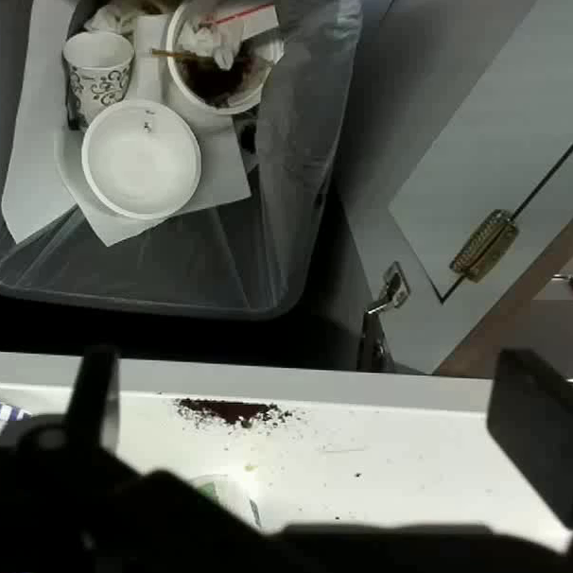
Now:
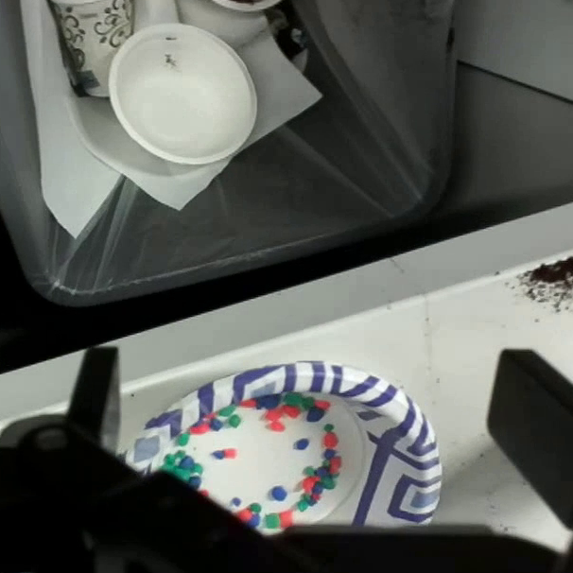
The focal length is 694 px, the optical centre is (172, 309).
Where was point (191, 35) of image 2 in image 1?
[166, 115]
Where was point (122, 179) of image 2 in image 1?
[75, 207]
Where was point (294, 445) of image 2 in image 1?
hidden
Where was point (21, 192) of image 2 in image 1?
out of view
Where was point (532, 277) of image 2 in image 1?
[181, 403]
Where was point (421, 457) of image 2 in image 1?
hidden
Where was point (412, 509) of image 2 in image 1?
hidden
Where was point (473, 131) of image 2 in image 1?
[334, 269]
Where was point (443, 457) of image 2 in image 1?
hidden
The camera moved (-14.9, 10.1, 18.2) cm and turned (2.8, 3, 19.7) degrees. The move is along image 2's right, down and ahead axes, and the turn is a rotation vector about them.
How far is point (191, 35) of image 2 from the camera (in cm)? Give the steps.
Match in image 1: (166, 115)
Lens distortion: small
Corrected for the turn = (166, 115) rotated by (-2.8, -3, -19.7) degrees = (72, 169)
Parallax in y = 169 − 35 = 134 px
Pixels from centre = 169 − 309 = -140 px
Depth = (focal length × move down − pixels from centre × move ahead) ÷ parallax = (694 × 10.1 − (-140) × 18.2) ÷ 134 = (7009.4 − (-2548)) ÷ 134 = 9557.4 ÷ 134 = 71.3 cm
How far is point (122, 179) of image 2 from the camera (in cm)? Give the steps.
Match in image 1: (75, 207)
Lens distortion: small
Corrected for the turn = (75, 207) rotated by (-2.8, -3, -19.7) degrees = (16, 285)
Parallax in x = 16 − 122 = -106 px
Pixels from centre = 16 − 172 = -156 px
Depth = (focal length × move right − pixels from centre × move ahead) ÷ parallax = (694 × (-14.9) − (-156) × 18.2) ÷ (-106) = (-10340.6 − (-2839.2)) ÷ (-106) = -7501.4 ÷ (-106) = 70.8 cm
